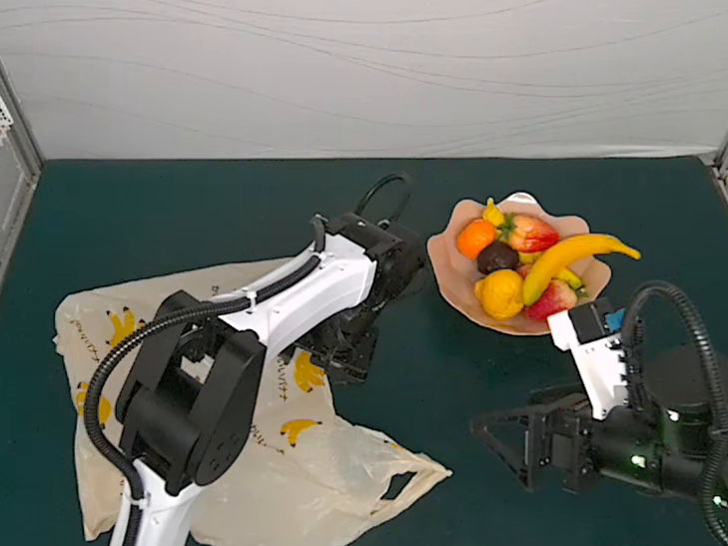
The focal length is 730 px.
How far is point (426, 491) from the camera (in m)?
0.864
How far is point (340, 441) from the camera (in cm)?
87.7
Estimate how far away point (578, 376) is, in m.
0.594
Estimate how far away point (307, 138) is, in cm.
124.1
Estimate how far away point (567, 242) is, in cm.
103.4
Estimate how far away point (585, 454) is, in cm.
58.2
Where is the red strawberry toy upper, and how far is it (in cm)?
(529, 234), 104.1 cm
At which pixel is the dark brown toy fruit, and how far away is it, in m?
(499, 256), 1.055 m
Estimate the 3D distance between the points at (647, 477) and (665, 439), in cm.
5.8
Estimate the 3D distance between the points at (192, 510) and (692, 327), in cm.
41.9
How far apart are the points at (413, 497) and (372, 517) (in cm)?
5.5
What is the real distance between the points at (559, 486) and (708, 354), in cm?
18.7
